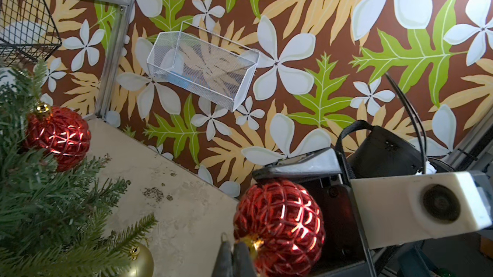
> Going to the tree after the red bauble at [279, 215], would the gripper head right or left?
left
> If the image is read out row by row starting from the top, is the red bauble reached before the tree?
yes
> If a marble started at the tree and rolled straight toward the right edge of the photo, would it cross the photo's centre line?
yes
